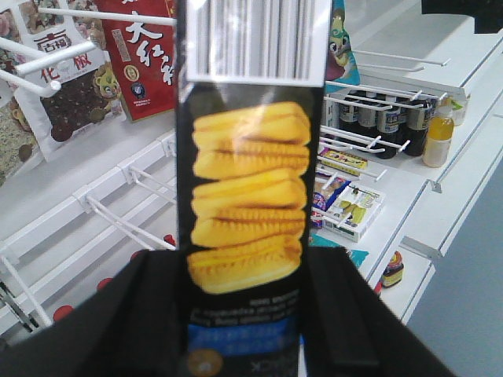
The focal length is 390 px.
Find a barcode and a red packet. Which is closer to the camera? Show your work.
Barcode: at (241, 41), depth ~ 8.2 cm
Red packet: at (140, 47), depth ~ 55.8 cm
Comparison: 8.2 < 55.8
Answer: barcode
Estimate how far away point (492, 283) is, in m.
1.298
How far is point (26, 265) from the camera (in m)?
0.588
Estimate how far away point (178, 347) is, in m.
0.093
